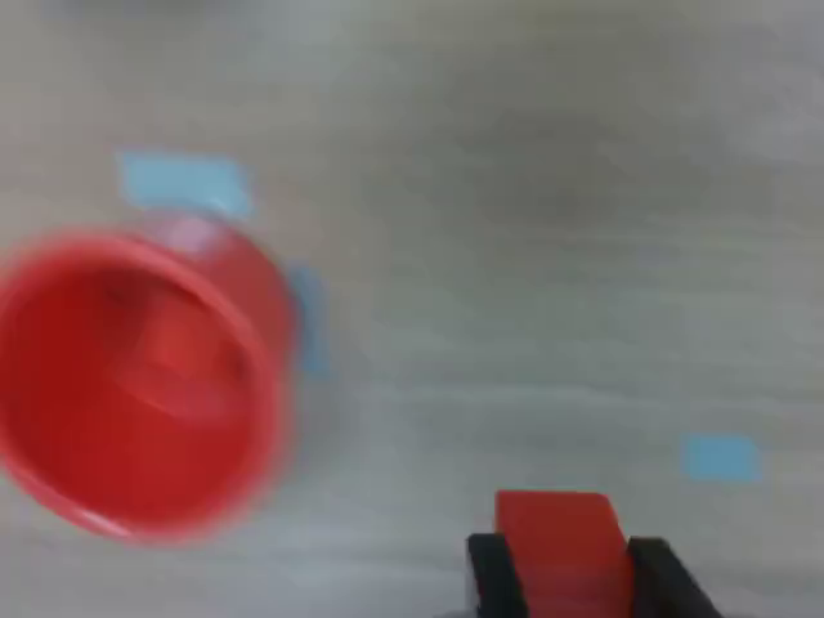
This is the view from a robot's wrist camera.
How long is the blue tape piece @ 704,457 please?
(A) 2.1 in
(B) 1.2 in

B

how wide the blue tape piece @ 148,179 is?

0.7 in.

